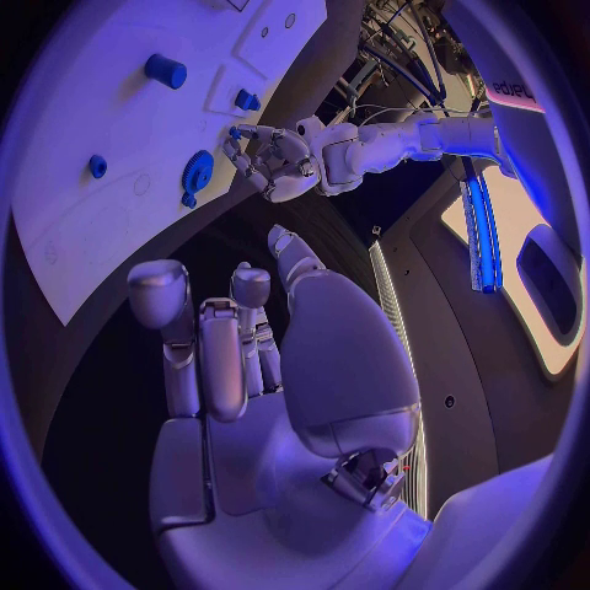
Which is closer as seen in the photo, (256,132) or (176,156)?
(176,156)

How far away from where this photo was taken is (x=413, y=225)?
2.141m

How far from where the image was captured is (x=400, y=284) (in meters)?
1.940

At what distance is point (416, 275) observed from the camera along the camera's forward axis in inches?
69.15

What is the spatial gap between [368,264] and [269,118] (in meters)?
2.522

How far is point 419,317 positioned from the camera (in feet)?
4.863

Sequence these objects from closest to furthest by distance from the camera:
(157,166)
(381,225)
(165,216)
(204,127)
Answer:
(157,166) → (204,127) → (165,216) → (381,225)

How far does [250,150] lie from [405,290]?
2.171 metres

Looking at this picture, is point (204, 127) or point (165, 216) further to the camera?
point (165, 216)

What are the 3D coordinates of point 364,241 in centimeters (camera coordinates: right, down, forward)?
(137.6, -78.7, 286.6)

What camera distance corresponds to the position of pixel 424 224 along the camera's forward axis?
1.942 metres

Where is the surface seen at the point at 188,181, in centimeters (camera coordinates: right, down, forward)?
(-15.5, -13.6, 20.0)

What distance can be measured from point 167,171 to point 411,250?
8.785ft

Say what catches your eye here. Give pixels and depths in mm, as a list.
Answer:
- knob [197,172]: 202 mm

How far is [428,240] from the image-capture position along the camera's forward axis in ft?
5.833

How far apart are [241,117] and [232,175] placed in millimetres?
142

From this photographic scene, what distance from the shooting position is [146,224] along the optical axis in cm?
17.5

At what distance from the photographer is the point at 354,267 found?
6.594 feet
